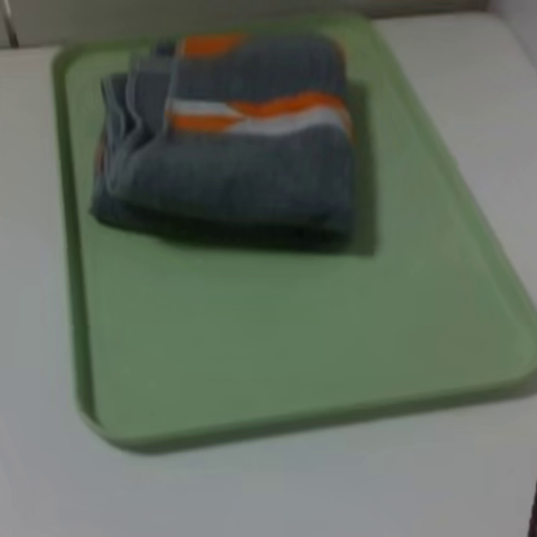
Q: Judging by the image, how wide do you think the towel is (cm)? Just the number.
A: 16.3
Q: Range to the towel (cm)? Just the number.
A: 48.8
